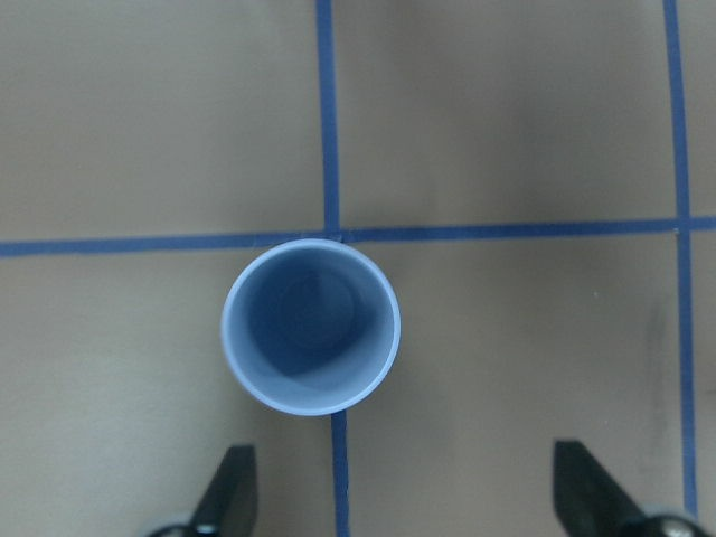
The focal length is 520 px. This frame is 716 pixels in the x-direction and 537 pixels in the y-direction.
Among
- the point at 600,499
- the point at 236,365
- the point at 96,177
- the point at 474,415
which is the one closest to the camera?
the point at 600,499

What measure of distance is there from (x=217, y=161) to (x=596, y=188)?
253 mm

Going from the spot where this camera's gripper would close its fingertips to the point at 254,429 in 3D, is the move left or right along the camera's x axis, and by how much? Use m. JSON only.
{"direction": "left", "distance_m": 0.081}

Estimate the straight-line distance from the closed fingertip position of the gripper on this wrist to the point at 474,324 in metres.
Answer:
0.197

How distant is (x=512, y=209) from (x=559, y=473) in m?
0.233

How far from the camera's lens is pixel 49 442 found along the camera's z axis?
32.3cm

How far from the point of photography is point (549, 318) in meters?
0.350

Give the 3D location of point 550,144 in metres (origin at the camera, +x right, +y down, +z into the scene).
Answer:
(0.128, -0.085, 0.350)

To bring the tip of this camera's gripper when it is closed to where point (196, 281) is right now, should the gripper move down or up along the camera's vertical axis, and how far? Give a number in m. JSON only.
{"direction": "up", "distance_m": 0.051}

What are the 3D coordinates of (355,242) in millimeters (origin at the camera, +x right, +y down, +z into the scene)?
(-4, -19, 339)

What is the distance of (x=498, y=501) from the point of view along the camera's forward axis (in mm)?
349

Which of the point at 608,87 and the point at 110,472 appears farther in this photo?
the point at 608,87

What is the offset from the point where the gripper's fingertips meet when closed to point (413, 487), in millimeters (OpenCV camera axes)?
(22, 86, 184)

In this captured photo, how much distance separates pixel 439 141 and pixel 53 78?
24.5 centimetres

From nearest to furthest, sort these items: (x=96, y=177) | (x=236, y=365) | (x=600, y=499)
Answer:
(x=600, y=499) → (x=236, y=365) → (x=96, y=177)

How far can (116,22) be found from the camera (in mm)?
323

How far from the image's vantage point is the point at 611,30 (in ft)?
1.158

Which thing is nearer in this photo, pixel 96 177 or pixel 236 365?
pixel 236 365

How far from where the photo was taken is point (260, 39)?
1.086 feet

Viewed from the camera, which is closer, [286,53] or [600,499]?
[600,499]

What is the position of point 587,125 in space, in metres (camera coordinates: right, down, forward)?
(0.154, -0.098, 0.352)

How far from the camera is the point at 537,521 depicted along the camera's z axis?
1.154 ft

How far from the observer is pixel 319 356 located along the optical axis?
33.5cm

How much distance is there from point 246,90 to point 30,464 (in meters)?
0.272

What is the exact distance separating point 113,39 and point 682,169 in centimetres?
38.6

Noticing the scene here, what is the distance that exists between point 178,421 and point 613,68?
37.2cm

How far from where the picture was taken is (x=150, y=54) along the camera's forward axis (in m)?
0.325
